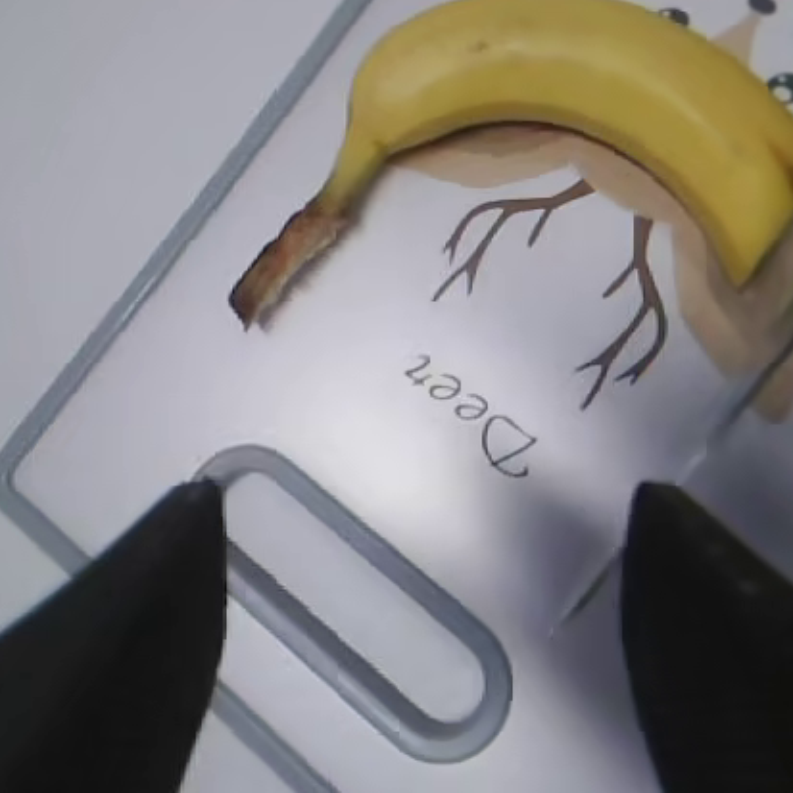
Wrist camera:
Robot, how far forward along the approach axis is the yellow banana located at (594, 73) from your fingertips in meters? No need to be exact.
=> About 0.15 m.
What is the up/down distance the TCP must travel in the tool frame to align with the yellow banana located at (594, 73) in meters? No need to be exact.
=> 0.04 m up.
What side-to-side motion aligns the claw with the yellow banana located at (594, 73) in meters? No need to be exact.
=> 0.05 m right.
